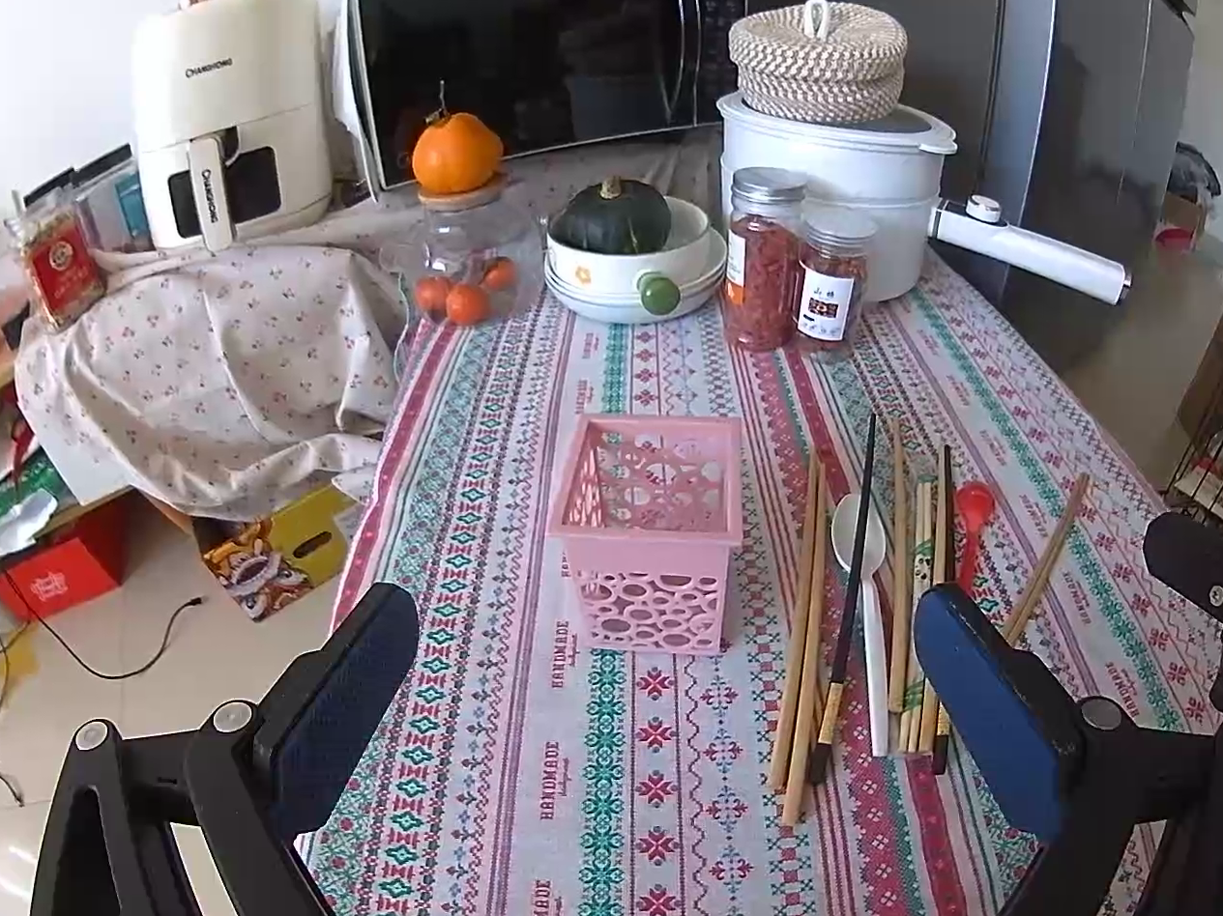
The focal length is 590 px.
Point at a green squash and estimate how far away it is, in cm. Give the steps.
Position in the image: (612, 219)
Edges: (558, 212), (671, 218)
Apparent size = √((671 − 558)² + (218 − 212)²) = 113 px
Actual size ≈ 10.3 cm
Distance from the camera = focal length × actual size / apparent size = 590 × 10.3 / 113 = 53.8 cm
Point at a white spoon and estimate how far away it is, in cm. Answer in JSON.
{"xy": [867, 588], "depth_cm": 30.3}
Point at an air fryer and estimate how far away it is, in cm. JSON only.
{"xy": [223, 115], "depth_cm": 41.1}
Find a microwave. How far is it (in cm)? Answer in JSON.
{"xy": [543, 47], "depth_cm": 52.3}
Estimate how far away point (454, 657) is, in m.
0.284
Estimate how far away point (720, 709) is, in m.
0.265
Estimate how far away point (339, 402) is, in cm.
62.0
